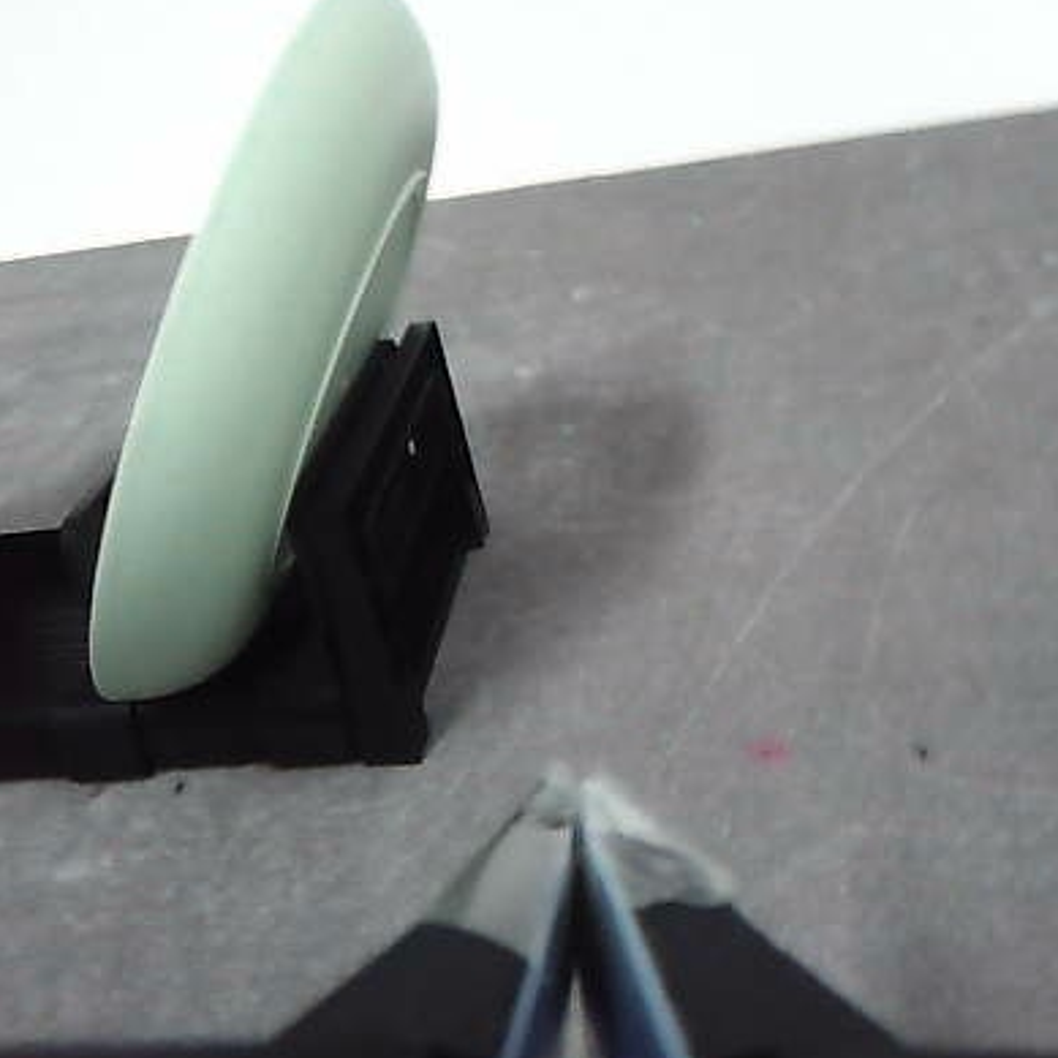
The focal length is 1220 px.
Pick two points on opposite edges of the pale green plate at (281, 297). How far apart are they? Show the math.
Actual size ≈ 17.7 cm
Opposite edges: (110, 698), (406, 9)
Size in the image = √((406 - 110)² + (698 - 9)²) = 750 px
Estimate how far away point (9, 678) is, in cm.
38.6
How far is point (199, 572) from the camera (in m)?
0.262
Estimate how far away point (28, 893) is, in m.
0.312
